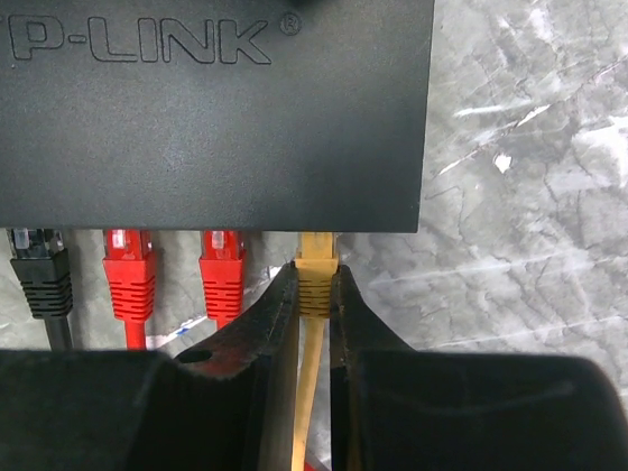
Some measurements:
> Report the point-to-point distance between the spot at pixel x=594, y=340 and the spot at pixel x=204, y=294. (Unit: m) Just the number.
0.144
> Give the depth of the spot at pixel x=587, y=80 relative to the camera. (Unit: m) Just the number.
0.133
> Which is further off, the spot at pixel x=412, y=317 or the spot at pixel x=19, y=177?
spot at pixel x=412, y=317
